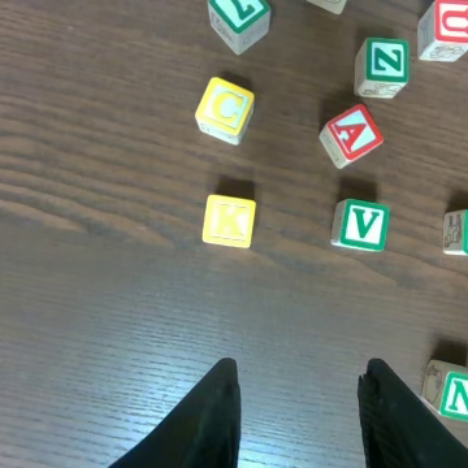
[request] Coming at the red-lettered cube at pixel <350, 135> from the side opposite the yellow block at pixel <232, 212>: is that the left or right in the camera image?
[reply] Right
[request] To make the red-lettered cube at pixel <350, 135>'s bounding box enclose the yellow block at pixel <232, 212> as well, do you extend it on the right or left side?
[reply] Left
[request] If I widen the canvas only on the side opposite where the yellow cube at pixel <225, 108> lies relative to the gripper, do I extend the left or right edge?
[reply] Right
